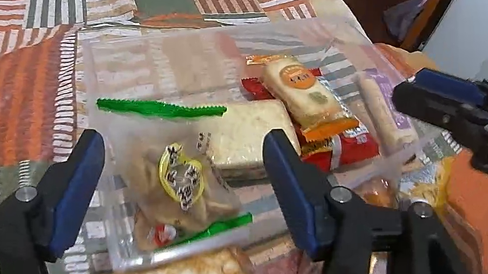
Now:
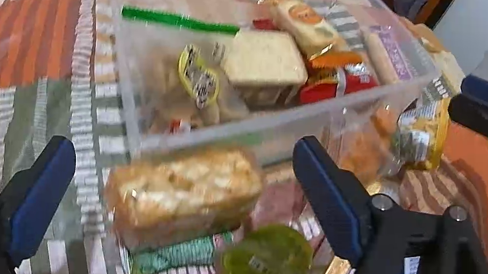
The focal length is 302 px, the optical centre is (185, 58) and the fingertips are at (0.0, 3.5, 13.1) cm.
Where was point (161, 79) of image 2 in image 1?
[143, 176]
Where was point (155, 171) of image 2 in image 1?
out of view
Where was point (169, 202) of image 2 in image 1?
out of view
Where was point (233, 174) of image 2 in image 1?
out of view
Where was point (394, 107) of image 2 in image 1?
[391, 177]
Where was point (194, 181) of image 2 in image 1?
out of view
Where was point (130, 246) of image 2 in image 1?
out of view
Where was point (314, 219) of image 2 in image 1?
out of view
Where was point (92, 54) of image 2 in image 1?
[74, 131]
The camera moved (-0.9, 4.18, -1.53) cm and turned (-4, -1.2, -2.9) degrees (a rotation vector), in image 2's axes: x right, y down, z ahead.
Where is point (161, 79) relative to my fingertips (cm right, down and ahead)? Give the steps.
Match in image 1: (143, 176)
Lens distortion: too large to triangulate
Estimated depth ~ 17.6 cm
Right of the camera = (x - centre x) * depth / focal length = (161 - 185) * 17.6 / 302 = -1.4 cm
Down from the camera = (y - centre y) * depth / focal length = (79 - 58) * 17.6 / 302 = 1.2 cm
Offset = (right, down, depth) - fingertips = (-1.4, 1.2, 17.6) - (0.0, 3.5, 13.1) = (-1.4, -2.3, 4.5) cm
Would the fingertips close on that exact spot? no
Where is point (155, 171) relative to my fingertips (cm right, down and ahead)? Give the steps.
Match in image 1: out of view, so can't triangulate
Estimated depth ~ 13.2 cm
Right of the camera ~ -1.4 cm
Down from the camera ~ 5.3 cm
Offset = (right, down, depth) - fingertips = (-1.4, 5.3, 13.2) - (0.0, 3.5, 13.1) = (-1.4, 1.8, 0.1) cm
Would the fingertips close on that exact spot? maybe
